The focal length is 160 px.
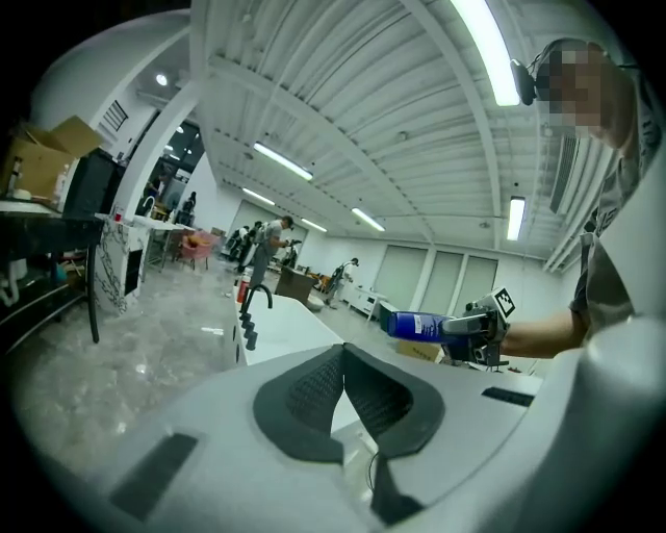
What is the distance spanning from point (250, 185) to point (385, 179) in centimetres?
471.8

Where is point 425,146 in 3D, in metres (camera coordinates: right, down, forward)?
(1.121, -1.534, 1.563)

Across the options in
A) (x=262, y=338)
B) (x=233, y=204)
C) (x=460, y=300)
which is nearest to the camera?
(x=262, y=338)

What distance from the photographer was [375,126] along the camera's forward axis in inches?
61.87

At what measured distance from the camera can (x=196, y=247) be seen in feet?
9.130

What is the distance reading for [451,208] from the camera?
2.583 metres

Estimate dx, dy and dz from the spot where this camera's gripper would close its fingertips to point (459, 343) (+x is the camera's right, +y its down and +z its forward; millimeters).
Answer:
(240, 103, 143)

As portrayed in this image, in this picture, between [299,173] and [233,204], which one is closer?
[299,173]

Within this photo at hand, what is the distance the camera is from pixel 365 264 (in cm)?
553.7

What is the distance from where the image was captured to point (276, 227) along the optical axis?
2.369 m

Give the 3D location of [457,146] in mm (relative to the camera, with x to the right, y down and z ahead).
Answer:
(1428, -1430, 1320)

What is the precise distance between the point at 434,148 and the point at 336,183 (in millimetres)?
2258

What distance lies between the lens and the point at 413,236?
4.534 meters

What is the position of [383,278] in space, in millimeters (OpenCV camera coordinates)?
(1554, 411, 5147)

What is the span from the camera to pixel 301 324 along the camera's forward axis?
4.953 ft

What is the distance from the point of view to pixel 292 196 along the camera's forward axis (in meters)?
4.937

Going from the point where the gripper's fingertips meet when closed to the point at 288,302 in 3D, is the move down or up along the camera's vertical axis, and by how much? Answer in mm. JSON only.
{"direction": "down", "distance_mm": 339}

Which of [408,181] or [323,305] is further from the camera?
[323,305]

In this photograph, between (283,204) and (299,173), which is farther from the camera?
(283,204)

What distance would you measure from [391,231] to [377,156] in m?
3.146

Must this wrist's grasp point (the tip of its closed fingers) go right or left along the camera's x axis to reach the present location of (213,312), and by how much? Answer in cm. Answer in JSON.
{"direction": "left", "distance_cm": 162.9}

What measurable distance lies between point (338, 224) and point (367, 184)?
2.988 m

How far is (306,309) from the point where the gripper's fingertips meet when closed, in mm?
1588

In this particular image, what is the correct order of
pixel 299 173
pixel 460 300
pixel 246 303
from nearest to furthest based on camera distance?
pixel 246 303, pixel 299 173, pixel 460 300

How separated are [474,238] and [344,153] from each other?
357.0cm

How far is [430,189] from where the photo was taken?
236.3 cm

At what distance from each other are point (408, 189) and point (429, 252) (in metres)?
2.265
